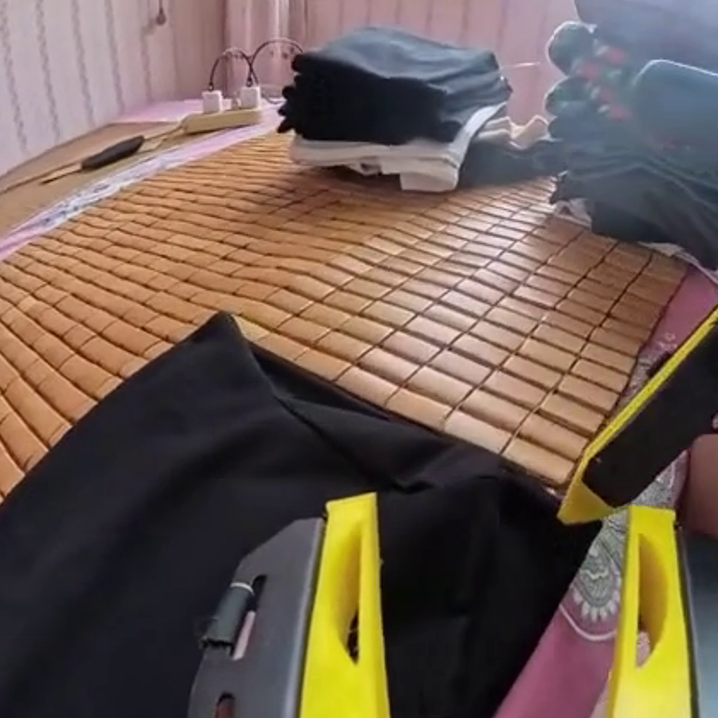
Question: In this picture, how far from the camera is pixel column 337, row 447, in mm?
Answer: 252

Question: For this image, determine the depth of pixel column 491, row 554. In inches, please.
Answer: 7.9

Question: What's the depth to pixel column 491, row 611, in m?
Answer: 0.184

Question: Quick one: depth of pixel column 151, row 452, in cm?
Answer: 26.4

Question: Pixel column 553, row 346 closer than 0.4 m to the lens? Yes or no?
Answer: Yes

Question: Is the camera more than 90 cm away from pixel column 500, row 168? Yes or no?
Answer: No

